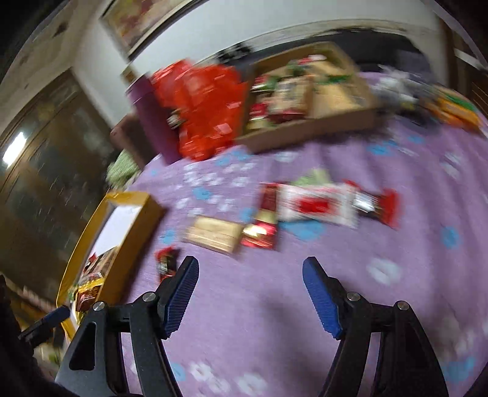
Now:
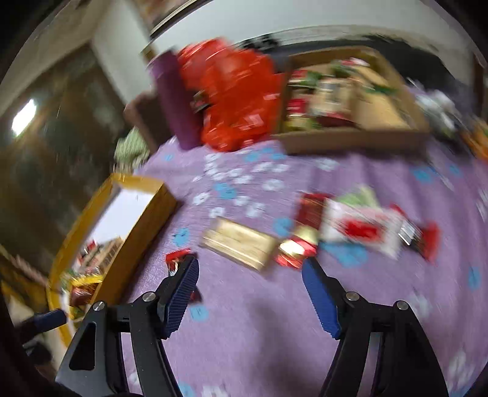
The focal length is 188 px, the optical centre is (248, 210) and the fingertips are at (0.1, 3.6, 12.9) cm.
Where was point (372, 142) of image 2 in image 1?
[326, 128]
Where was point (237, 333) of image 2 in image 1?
[216, 311]
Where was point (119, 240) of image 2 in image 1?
[116, 247]
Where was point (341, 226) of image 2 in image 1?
[295, 205]
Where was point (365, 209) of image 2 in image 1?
[316, 187]
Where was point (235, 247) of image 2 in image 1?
[209, 237]
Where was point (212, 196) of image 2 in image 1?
[191, 199]
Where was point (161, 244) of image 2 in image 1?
[152, 246]
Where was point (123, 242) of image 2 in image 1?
[119, 248]
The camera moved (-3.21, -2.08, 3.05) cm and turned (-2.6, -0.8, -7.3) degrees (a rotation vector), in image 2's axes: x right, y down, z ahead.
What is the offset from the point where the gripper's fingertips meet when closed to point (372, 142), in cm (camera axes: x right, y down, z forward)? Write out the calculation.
In image 1: (326, 128)
Lens distortion: too large to triangulate
Depth by eye ~ 17.7 cm
Right of the camera ~ 14.7 cm
Down from the camera ~ -8.0 cm
Offset = (right, down, depth) - fingertips = (14.7, -8.0, 17.7) - (0.1, 3.6, 12.9) = (14.6, -11.6, 4.8) cm
Is that point where the fingertips would close? no
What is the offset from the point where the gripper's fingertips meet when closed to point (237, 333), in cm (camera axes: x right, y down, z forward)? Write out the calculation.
In image 1: (216, 311)
Lens distortion: too large to triangulate
Depth by eye ~ 13.6 cm
Right of the camera ~ -1.0 cm
Down from the camera ~ 10.6 cm
Offset = (right, down, depth) - fingertips = (-1.0, 10.6, 13.6) - (0.1, 3.6, 12.9) = (-1.1, 7.0, 0.7) cm
Is that point where the fingertips would close? no
